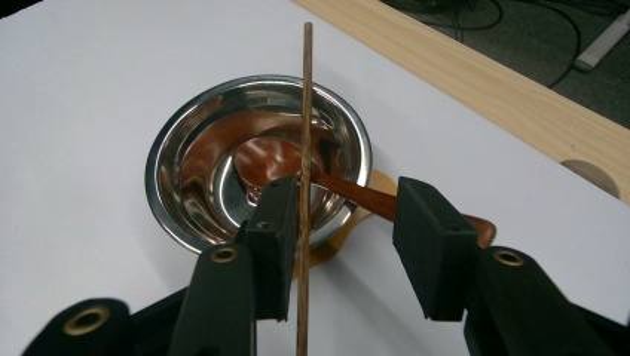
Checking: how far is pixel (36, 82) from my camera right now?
307 mm
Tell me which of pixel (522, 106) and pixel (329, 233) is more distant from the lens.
pixel (522, 106)
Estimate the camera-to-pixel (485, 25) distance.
1468 mm
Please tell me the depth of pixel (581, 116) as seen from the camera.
306 mm
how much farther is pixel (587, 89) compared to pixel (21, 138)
984 mm
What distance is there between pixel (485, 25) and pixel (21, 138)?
1711 mm
